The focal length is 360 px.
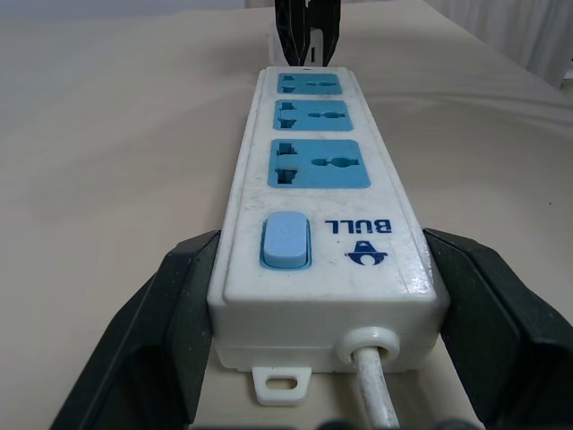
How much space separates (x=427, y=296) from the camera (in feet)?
0.26

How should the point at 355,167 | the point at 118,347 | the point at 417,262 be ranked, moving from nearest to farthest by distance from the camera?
the point at 118,347 → the point at 417,262 → the point at 355,167

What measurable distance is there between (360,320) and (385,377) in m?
0.03

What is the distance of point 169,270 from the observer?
75 millimetres

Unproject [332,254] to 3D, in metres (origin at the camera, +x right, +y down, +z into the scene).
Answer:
(0.012, 0.010, 0.089)

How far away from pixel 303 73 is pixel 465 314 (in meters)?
0.17

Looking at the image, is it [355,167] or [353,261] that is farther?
[355,167]

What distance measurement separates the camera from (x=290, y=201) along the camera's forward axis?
0.11 meters

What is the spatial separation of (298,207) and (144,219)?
84 millimetres

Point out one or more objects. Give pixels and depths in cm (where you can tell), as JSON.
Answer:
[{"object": "small blue rocker switch", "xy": [285, 240], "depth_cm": 8.8}, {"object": "thin white cord", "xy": [376, 398]}]

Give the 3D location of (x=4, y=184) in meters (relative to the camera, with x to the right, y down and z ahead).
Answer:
(-0.150, -0.017, 0.185)

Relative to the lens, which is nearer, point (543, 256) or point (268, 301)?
point (268, 301)

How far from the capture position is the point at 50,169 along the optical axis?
0.640 ft

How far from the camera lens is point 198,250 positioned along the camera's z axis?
83 mm

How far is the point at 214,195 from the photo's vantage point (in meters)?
0.17

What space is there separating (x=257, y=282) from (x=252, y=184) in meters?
0.04

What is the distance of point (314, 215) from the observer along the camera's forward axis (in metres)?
0.10

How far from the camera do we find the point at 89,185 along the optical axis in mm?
180
